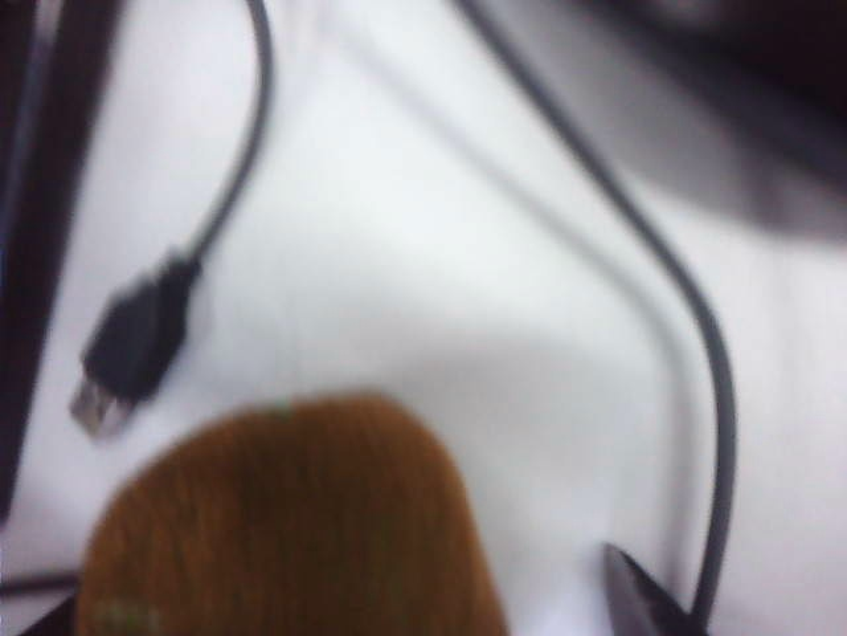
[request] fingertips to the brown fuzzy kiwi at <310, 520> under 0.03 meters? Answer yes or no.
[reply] Yes.
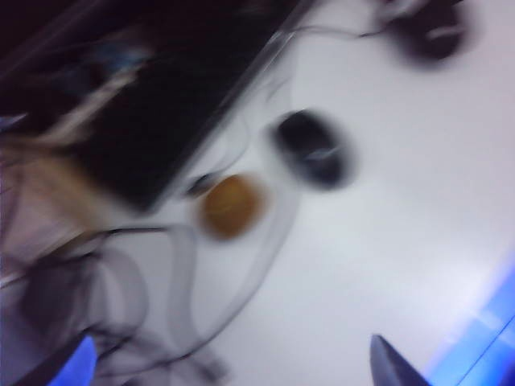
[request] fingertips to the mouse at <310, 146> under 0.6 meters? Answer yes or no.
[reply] Yes.
